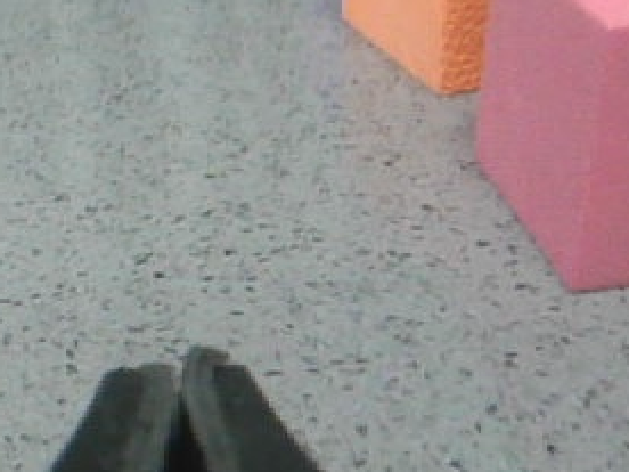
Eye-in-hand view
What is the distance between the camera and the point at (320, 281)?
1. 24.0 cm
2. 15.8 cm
1
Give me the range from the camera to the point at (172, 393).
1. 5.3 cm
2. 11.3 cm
2
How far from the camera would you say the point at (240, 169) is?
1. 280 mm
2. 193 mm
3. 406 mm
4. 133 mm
1
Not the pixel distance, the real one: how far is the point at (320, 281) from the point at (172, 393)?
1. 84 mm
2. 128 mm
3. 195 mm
2
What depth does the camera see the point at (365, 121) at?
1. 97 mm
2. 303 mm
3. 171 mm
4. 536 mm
2
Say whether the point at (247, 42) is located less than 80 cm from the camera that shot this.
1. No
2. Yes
2
